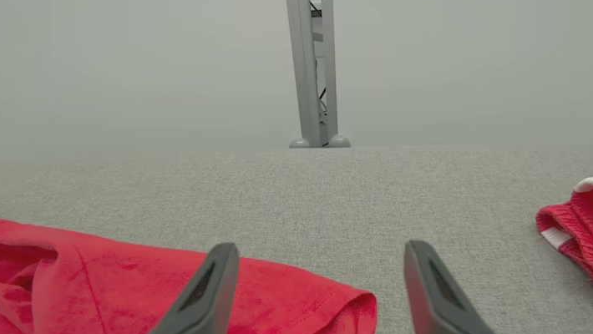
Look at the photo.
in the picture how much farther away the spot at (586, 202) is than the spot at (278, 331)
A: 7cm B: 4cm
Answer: B
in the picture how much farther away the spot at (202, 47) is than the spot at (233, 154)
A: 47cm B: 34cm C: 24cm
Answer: C
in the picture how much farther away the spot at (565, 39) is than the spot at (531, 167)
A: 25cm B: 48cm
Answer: A
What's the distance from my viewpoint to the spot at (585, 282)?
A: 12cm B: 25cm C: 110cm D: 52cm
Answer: B
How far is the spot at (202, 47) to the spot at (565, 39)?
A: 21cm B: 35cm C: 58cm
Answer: C
